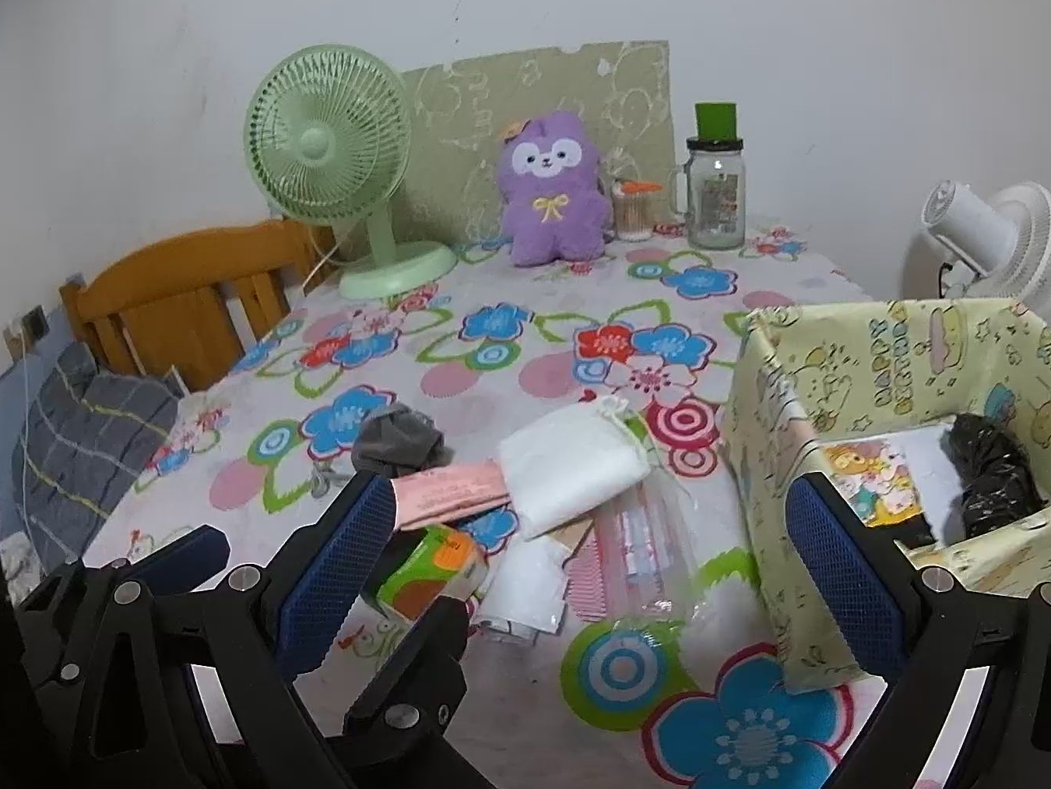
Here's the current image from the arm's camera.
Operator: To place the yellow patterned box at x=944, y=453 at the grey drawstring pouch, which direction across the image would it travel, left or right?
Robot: left
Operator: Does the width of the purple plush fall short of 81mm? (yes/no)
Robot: no
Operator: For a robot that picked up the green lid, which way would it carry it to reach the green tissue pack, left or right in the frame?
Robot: left
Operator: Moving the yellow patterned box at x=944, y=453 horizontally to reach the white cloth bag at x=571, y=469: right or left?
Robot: left
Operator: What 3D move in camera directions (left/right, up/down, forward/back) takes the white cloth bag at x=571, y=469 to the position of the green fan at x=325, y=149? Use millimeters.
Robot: left: 276mm, up: 269mm and forward: 202mm
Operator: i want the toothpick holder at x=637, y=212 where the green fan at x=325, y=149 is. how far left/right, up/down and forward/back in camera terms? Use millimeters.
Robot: left: 349mm, up: 33mm and back: 199mm
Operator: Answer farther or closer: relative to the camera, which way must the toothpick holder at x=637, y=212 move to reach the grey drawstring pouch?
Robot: closer
